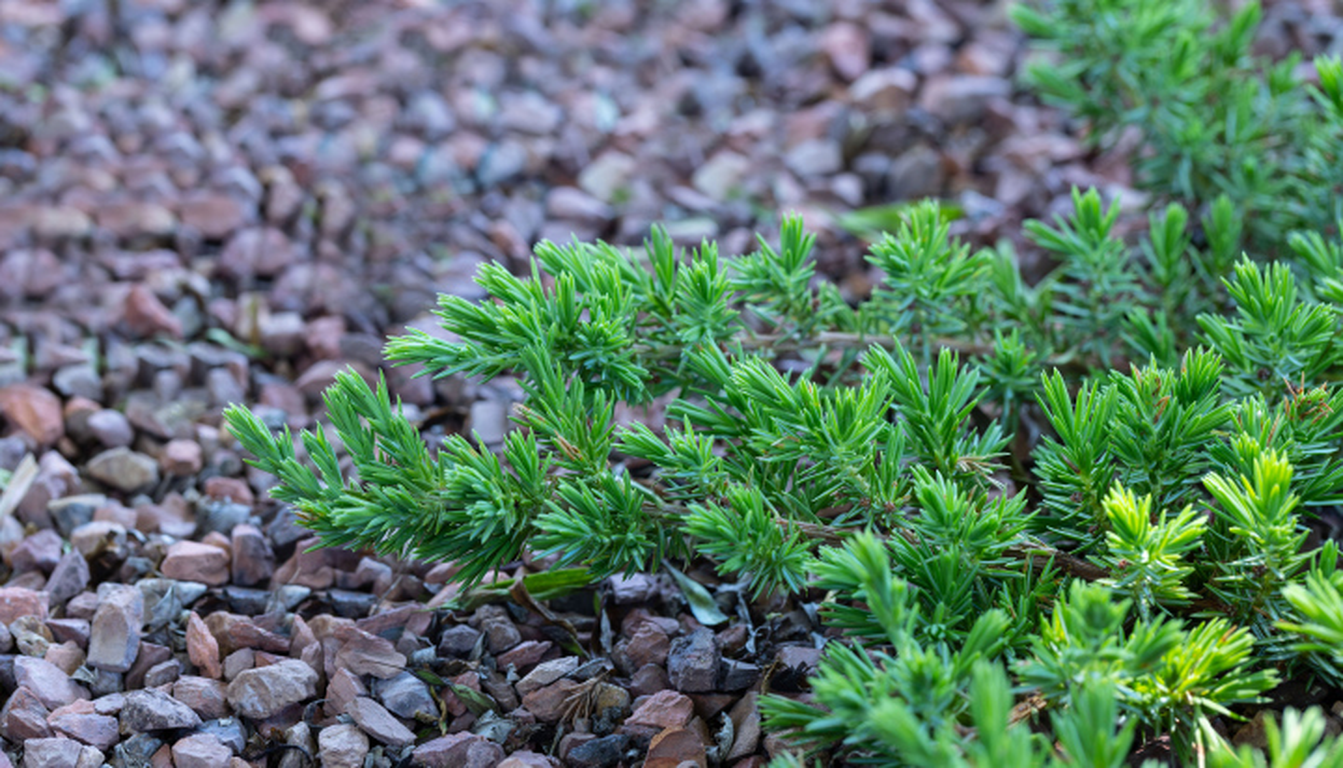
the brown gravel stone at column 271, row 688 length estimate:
2.2 cm
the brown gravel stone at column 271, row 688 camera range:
42.8 cm
